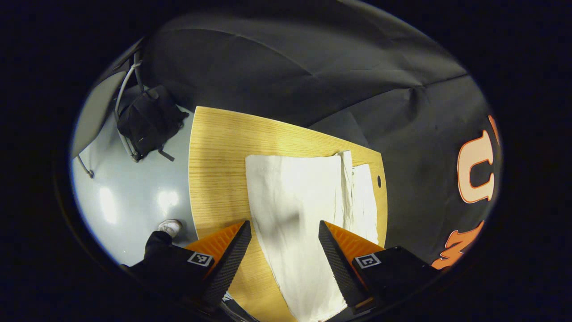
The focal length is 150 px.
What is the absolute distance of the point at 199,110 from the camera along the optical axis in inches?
5.65

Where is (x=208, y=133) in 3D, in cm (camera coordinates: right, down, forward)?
(-9.5, -4.4, 14.9)

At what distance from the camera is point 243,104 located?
67.2 centimetres

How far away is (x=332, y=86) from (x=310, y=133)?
35.4cm

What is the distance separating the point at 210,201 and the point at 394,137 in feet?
2.44

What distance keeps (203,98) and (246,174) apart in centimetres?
76.4

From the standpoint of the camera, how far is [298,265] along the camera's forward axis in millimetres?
183

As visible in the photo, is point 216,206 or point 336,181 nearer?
point 216,206

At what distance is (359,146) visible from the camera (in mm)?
432

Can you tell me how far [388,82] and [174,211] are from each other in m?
1.32

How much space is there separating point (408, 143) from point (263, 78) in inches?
28.31

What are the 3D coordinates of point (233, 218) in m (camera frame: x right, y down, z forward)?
(-0.063, 0.072, 0.151)

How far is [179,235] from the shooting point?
2.016ft

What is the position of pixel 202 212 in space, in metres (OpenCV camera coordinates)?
(-0.093, 0.060, 0.130)

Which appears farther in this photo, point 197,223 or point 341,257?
point 197,223

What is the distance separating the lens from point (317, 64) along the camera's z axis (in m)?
0.36

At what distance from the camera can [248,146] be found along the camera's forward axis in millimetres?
181

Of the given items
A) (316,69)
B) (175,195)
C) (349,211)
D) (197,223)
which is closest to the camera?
(197,223)

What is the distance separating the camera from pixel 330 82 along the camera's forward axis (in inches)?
17.13

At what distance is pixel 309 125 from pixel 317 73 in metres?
0.41

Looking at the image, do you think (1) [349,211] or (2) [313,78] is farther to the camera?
(2) [313,78]

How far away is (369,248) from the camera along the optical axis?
3.10 inches

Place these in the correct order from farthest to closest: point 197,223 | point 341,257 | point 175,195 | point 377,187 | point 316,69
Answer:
point 175,195 > point 377,187 > point 316,69 > point 197,223 > point 341,257
